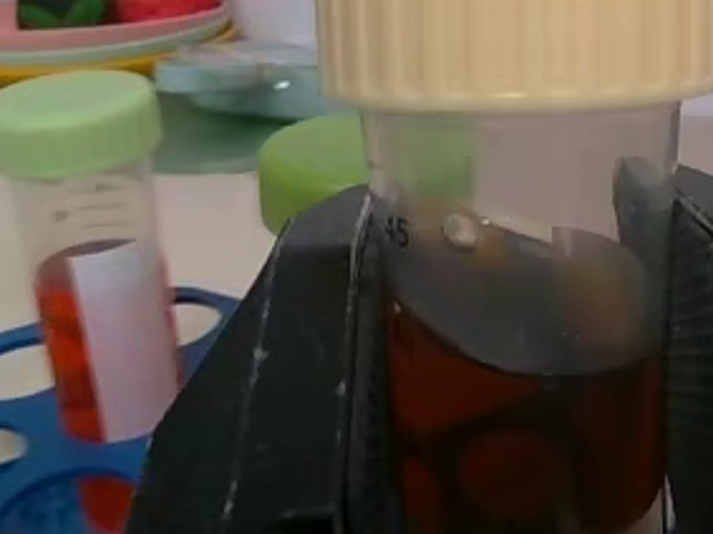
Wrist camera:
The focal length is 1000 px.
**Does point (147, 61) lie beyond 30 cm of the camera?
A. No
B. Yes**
B

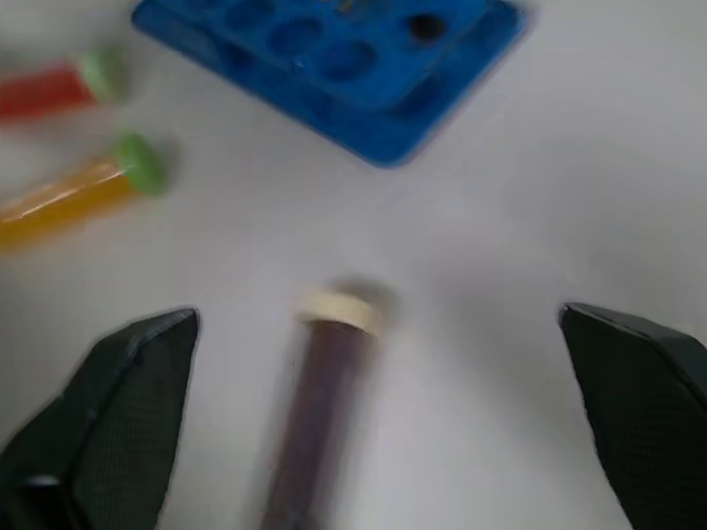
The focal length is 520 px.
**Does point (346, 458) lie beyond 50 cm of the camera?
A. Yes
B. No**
B

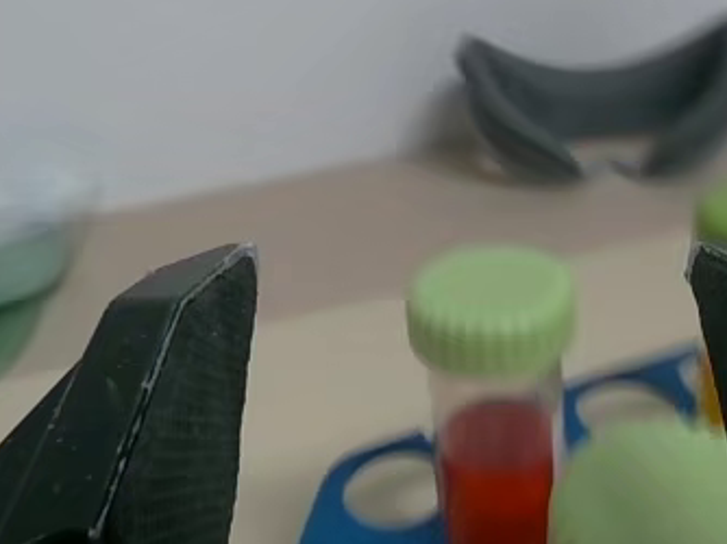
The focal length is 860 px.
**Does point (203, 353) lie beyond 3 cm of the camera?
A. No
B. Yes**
B

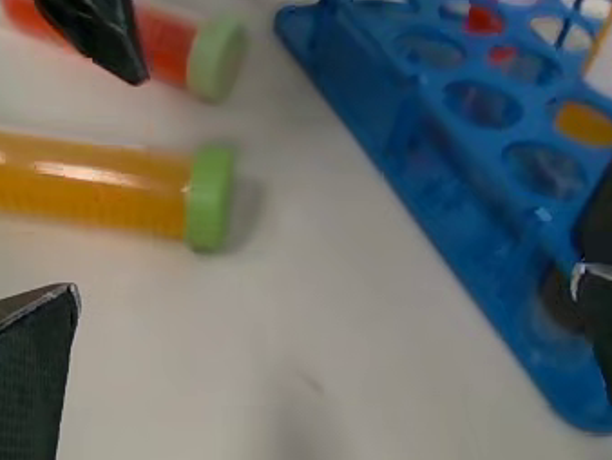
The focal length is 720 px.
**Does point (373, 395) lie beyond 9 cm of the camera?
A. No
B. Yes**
B

